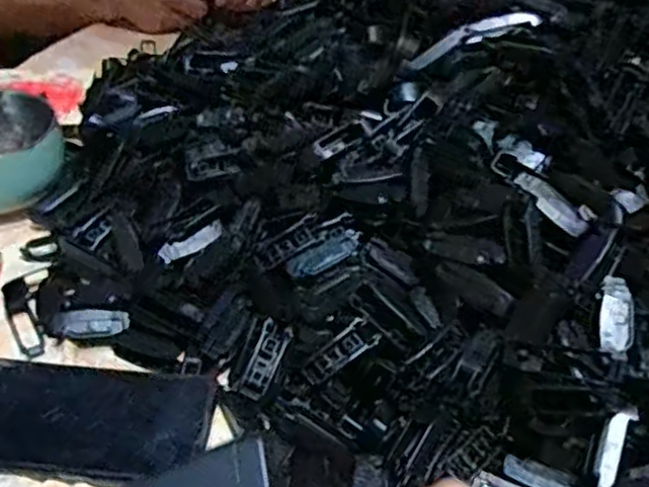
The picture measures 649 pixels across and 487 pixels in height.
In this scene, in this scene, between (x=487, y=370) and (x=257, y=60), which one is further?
(x=257, y=60)

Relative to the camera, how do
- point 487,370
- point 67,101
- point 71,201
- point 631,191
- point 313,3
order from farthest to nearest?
point 67,101 → point 313,3 → point 71,201 → point 631,191 → point 487,370

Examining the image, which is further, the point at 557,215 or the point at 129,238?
the point at 129,238

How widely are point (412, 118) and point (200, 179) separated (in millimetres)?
159

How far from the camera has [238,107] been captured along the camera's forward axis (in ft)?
1.733

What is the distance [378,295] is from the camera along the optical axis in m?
0.414

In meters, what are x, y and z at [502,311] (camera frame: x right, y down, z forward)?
(0.100, 0.039, 0.394)

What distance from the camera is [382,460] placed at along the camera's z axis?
1.192ft

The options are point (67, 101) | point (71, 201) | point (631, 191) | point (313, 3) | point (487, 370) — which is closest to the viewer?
point (487, 370)

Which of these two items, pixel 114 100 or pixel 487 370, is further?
pixel 114 100

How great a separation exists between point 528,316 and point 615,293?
0.150 feet

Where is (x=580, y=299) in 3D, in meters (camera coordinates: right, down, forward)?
(0.140, 0.031, 0.390)

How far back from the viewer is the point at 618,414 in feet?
1.177

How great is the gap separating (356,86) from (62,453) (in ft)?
1.024

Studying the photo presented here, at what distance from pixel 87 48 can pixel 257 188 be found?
45.3cm

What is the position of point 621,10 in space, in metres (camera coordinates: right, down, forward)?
(0.199, -0.157, 0.493)

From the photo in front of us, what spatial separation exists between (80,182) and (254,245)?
0.577 ft

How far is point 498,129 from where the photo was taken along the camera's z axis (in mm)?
446

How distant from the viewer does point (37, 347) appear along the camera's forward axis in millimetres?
430

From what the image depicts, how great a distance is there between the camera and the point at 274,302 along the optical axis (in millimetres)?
426

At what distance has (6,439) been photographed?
1.187 feet

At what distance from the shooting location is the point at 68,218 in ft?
1.648

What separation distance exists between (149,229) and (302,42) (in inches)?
7.70
